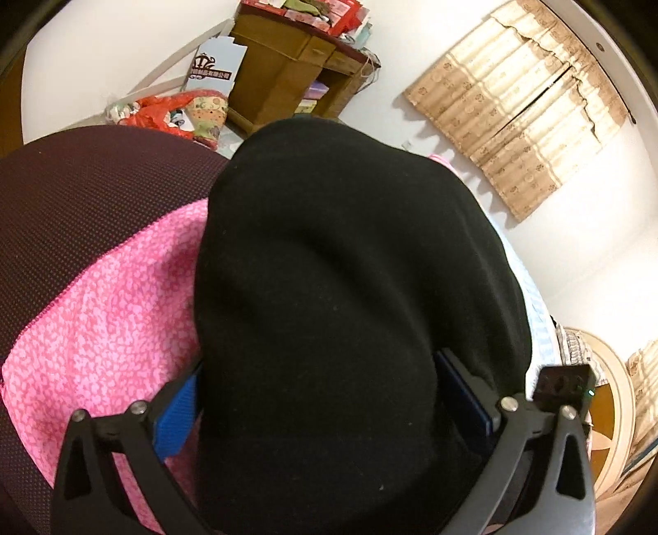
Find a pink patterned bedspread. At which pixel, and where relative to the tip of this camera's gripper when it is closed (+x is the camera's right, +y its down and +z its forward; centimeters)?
(111, 313), offset (-12.9, -1.5, -1.5)

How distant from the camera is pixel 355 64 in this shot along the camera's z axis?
3.895 ft

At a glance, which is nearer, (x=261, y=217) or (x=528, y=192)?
(x=261, y=217)

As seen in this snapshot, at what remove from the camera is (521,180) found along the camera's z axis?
1363 mm

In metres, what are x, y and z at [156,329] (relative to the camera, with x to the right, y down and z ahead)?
(-0.096, 0.028, 0.123)

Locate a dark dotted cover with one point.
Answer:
(82, 198)

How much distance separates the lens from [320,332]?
0.259ft

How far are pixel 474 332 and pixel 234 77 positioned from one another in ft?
4.801

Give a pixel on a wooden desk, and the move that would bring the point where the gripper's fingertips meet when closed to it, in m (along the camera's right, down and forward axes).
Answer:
[288, 70], offset (-0.157, -1.039, 0.758)

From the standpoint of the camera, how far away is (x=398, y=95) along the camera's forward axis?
1510mm

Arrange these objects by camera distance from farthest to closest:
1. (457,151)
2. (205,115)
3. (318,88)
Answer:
(457,151) > (318,88) > (205,115)

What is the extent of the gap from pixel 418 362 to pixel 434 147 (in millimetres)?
2072

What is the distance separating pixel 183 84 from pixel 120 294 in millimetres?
1479

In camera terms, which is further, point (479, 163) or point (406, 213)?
point (479, 163)

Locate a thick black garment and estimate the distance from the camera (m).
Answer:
(341,296), 0.083 m

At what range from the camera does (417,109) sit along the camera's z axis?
151.2cm

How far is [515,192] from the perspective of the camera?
56.53 inches

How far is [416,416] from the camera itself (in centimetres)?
7.6

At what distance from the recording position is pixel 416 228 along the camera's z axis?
0.089 meters

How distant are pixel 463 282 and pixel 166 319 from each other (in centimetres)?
15.3

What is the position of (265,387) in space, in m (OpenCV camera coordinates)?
(-0.018, 0.034, 0.074)
